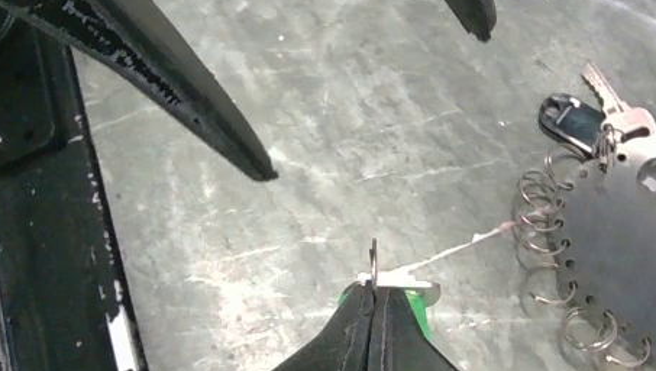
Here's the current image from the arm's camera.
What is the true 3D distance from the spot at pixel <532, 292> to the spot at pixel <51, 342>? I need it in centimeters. 23.6 centimeters
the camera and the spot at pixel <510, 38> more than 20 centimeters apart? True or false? True
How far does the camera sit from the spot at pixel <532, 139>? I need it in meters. 0.299 meters
